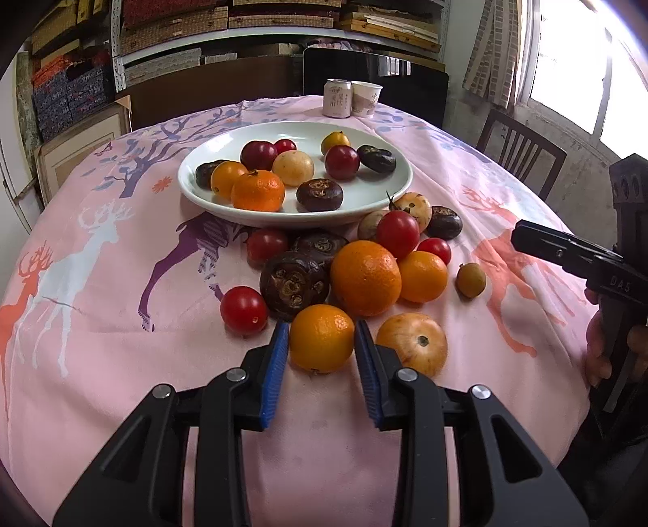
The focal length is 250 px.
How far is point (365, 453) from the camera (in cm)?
10.1
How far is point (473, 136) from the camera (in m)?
1.244
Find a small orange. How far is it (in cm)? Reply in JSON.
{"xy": [322, 339], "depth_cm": 11.9}
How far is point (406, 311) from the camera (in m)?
0.163
